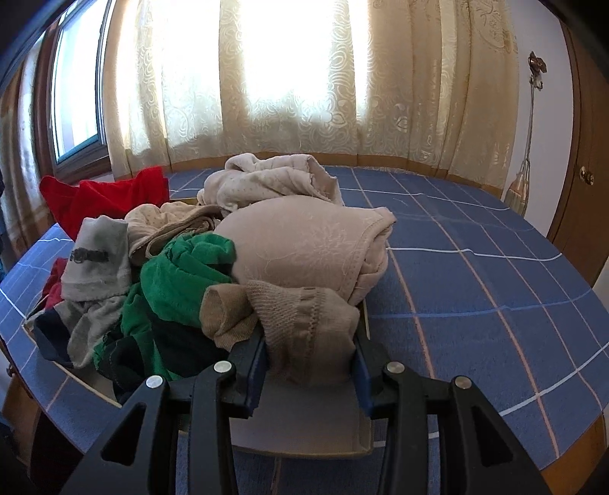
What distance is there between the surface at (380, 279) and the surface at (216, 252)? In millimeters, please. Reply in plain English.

The straight-line distance between the surface at (380, 279) and the surface at (216, 252) is 140 mm.

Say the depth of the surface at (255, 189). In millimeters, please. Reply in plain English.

The surface at (255, 189) sits 157 mm from the camera.

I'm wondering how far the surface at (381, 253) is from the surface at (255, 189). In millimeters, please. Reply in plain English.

The straight-line distance between the surface at (255, 189) and the surface at (381, 253) is 96 mm.

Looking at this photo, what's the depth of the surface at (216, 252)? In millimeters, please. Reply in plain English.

The photo places the surface at (216, 252) at a depth of 120 mm.

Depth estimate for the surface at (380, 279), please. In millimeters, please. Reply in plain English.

The depth at the surface at (380, 279) is 199 mm.

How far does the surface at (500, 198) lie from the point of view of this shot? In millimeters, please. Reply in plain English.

In camera coordinates, the surface at (500, 198) has a depth of 481 mm.

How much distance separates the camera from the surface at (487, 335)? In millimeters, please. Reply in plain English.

From where the picture was taken, the surface at (487, 335) is about 140 mm away.

